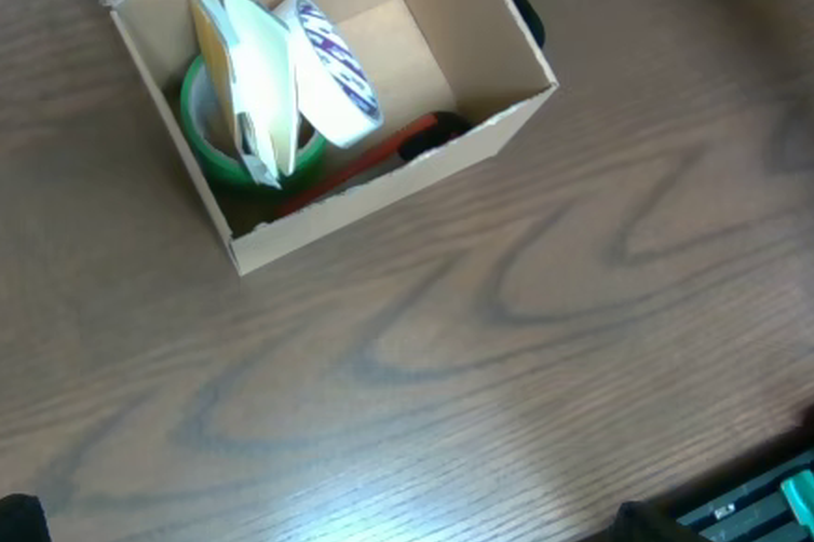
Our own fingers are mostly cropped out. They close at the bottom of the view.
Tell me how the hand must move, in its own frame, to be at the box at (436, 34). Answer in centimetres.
right 7.5, then up 6.5, then forward 37.1
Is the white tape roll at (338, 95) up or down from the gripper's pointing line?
up
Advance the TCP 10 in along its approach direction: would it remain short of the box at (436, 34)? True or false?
true
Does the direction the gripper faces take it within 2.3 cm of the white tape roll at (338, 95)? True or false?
false
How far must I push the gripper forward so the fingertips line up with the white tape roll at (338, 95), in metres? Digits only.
0.278
